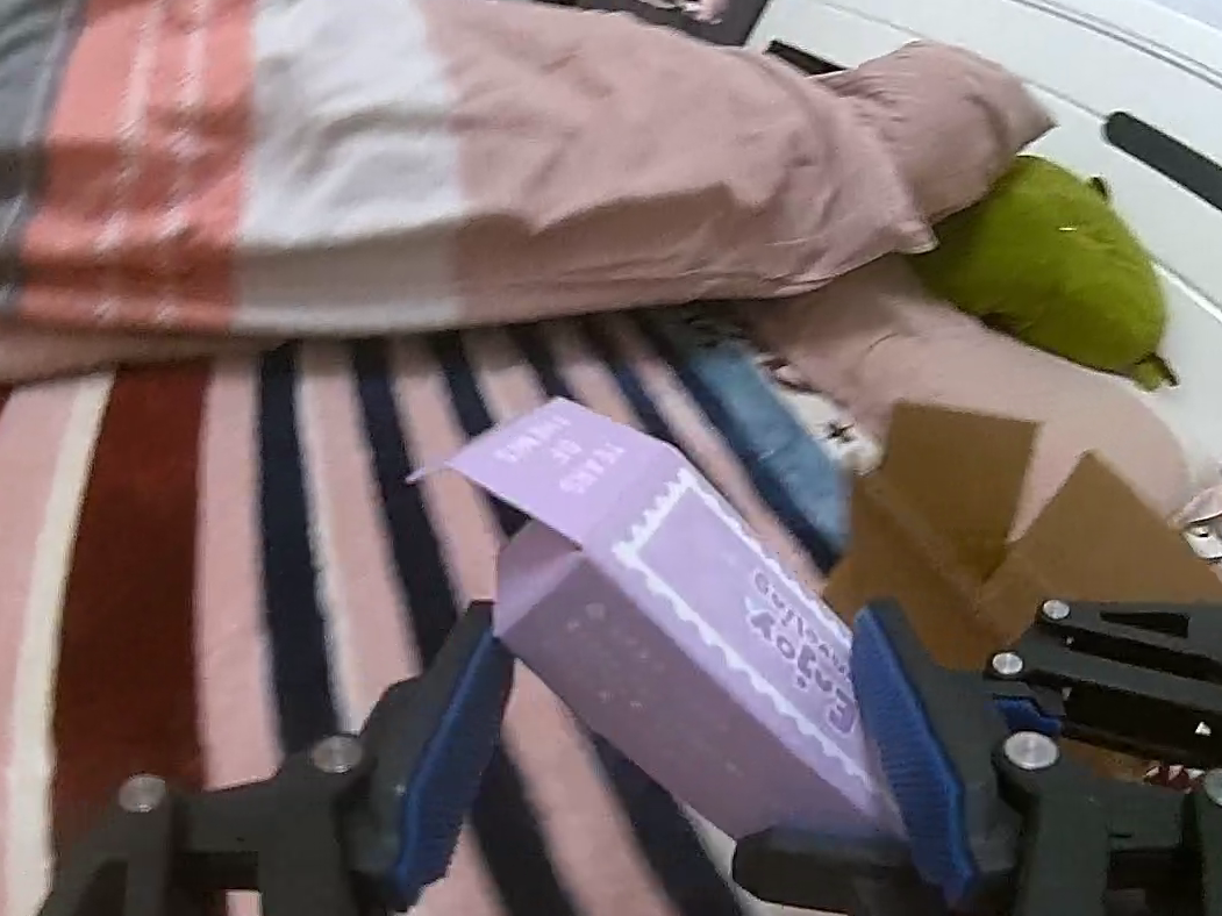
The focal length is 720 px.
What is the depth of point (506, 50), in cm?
54.8
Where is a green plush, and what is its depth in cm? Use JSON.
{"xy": [1044, 262], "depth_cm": 70.1}
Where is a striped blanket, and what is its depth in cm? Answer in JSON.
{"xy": [152, 556], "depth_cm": 27.5}
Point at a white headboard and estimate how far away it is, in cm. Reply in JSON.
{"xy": [1212, 115], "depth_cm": 67.2}
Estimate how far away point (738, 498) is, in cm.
49.6
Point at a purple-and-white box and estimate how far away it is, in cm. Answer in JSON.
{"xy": [643, 603], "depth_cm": 9.4}
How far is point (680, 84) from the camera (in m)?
0.58
